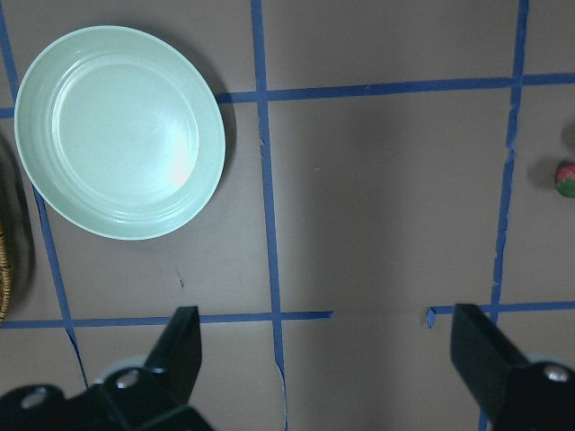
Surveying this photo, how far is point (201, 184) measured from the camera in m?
0.408

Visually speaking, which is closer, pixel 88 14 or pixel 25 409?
pixel 25 409

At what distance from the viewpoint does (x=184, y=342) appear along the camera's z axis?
12.4 centimetres

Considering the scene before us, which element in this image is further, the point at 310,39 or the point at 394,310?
the point at 394,310

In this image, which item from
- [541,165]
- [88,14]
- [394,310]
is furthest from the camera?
[394,310]

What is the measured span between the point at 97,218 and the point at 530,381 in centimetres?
41.0

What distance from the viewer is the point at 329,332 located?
1.539ft

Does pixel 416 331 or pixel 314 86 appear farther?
pixel 416 331

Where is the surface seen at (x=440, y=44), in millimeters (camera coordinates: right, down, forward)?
(133, -154, 381)

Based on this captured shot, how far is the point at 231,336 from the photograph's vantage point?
1.553 feet

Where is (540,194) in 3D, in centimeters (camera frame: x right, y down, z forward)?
(24.5, -2.0, 41.8)

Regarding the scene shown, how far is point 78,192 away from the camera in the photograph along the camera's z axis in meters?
0.418

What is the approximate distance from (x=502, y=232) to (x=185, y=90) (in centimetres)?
34.4

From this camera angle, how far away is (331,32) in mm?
380

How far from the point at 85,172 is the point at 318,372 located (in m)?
0.331

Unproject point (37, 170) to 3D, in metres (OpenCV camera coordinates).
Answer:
(-0.247, -0.042, 0.403)

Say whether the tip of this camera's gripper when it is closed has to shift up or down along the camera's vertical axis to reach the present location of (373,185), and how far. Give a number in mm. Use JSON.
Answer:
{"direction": "up", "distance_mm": 67}

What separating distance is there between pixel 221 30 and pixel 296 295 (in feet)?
0.906

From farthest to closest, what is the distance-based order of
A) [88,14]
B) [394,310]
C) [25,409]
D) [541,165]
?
[394,310] → [541,165] → [88,14] → [25,409]

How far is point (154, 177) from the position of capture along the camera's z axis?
0.417 m

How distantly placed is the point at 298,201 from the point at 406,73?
0.159 meters

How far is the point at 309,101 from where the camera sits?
1.306 ft

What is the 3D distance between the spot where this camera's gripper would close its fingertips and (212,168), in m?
0.271

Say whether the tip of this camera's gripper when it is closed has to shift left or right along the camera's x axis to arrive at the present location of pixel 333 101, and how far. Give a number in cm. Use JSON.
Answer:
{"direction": "right", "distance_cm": 2.6}

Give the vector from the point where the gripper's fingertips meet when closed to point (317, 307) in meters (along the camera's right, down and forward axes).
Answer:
(0.014, 0.064, 0.301)

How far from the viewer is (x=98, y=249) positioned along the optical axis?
447 millimetres

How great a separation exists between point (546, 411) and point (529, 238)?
0.396 meters
